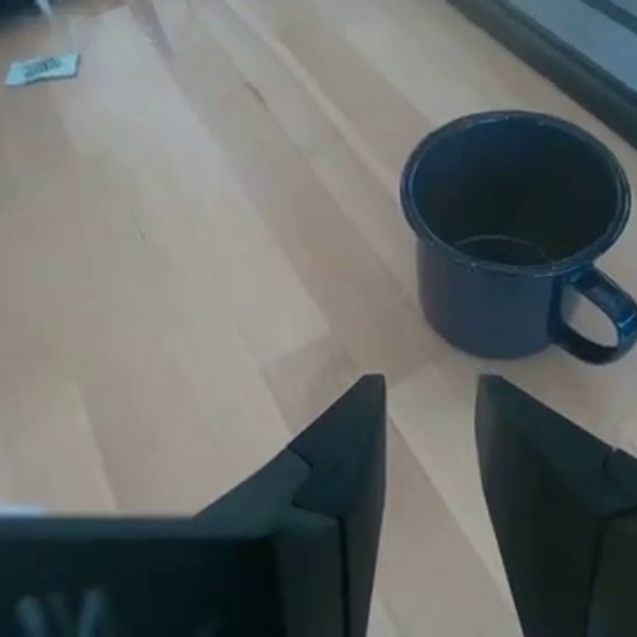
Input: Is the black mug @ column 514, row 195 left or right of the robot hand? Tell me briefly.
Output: To grasp the black mug @ column 514, row 195, the jaws have to slide right.
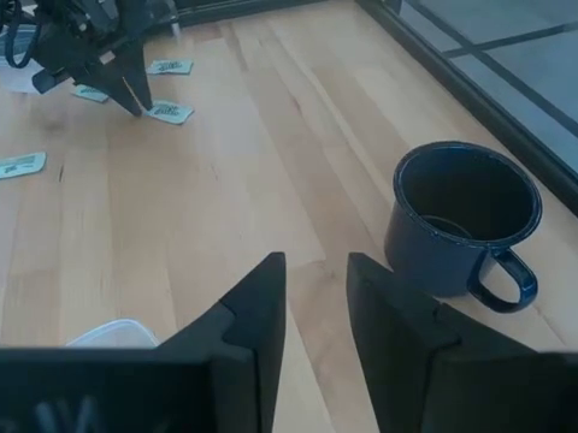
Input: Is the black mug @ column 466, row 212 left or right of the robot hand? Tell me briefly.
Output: To grasp the black mug @ column 466, row 212, the jaws have to slide right.
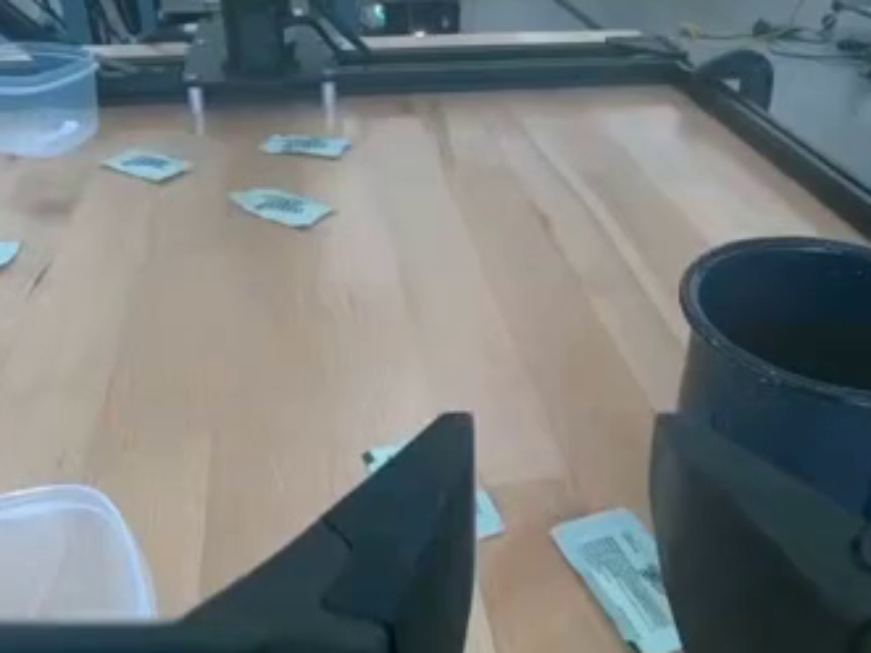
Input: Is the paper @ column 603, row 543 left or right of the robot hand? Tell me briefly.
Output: To grasp the paper @ column 603, row 543, the jaws have to slide right.
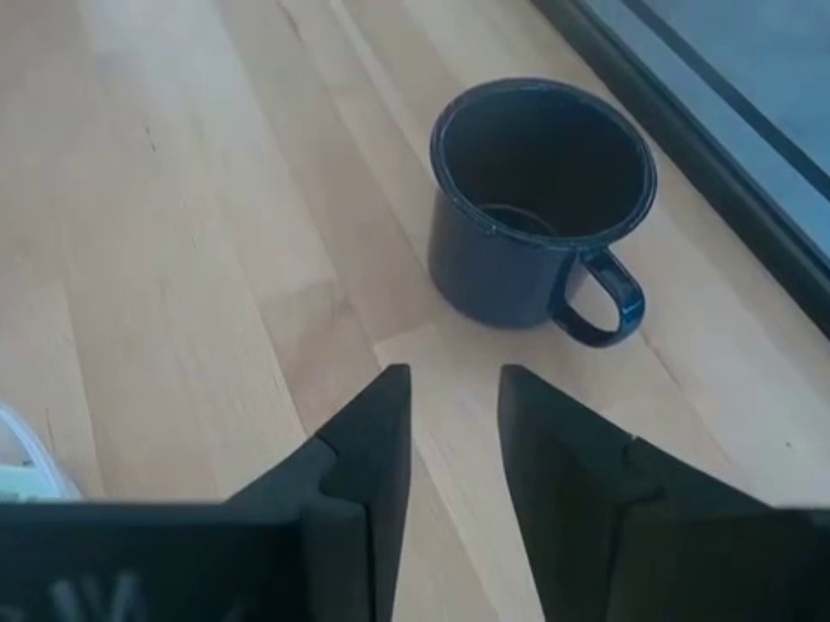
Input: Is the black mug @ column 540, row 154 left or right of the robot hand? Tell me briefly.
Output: To grasp the black mug @ column 540, row 154, the jaws have to slide right.
